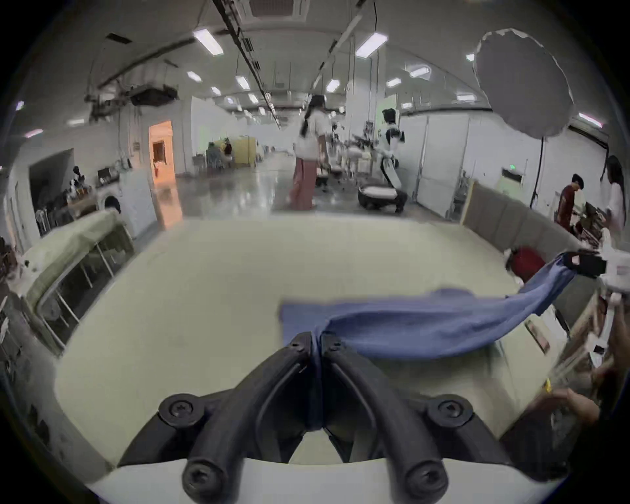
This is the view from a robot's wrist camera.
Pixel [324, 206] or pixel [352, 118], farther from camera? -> pixel [352, 118]
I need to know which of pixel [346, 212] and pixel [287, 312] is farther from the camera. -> pixel [346, 212]
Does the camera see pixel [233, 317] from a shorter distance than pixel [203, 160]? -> Yes
